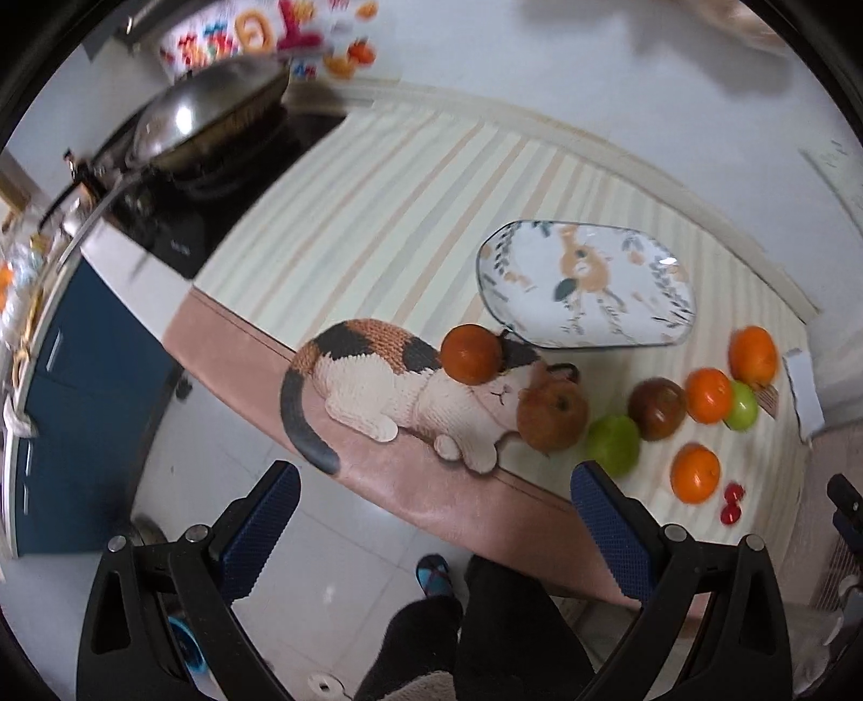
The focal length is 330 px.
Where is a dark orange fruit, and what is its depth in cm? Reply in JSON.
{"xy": [472, 354], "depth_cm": 27.9}
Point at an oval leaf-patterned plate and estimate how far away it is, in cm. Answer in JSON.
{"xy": [585, 282], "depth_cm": 34.1}
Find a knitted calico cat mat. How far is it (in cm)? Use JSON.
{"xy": [389, 386], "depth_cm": 32.1}
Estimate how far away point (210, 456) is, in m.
1.070
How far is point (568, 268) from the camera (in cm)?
34.7
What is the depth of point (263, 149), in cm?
40.1
